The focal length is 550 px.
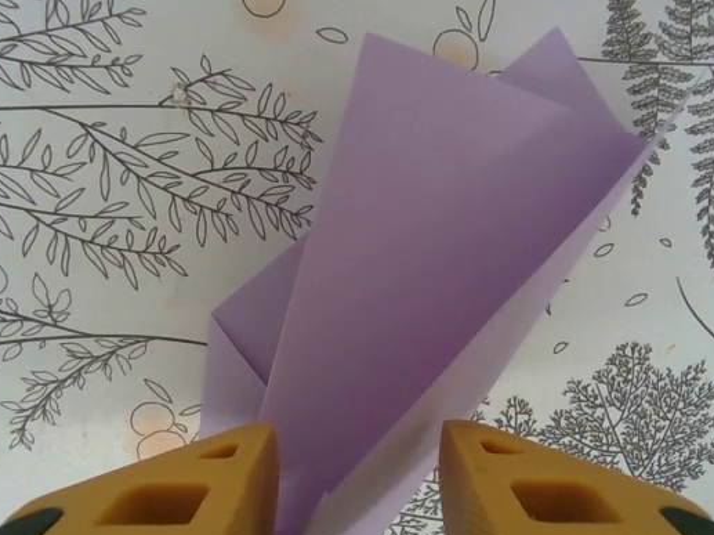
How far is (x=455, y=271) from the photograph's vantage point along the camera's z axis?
118 millimetres

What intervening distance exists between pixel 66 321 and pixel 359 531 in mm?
79

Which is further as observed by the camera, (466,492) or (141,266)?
(141,266)

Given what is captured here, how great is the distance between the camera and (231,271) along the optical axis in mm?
110

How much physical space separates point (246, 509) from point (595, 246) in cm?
9.2

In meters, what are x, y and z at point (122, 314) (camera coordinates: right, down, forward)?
(-0.047, 0.009, 0.109)

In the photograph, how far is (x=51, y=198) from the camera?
102 mm

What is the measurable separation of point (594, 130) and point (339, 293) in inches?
2.58

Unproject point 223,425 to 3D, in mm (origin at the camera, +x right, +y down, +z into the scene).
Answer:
(-29, 34, 117)

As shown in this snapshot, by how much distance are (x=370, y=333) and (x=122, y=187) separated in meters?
0.058

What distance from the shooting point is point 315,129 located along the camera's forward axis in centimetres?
10.7

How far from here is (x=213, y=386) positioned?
0.376 ft

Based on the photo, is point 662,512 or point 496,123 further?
point 496,123

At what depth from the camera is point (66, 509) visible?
6.6cm

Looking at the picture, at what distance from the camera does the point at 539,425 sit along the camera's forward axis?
13.0 cm

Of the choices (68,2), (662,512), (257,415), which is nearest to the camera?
(662,512)

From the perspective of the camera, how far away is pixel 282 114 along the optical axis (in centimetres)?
10.6

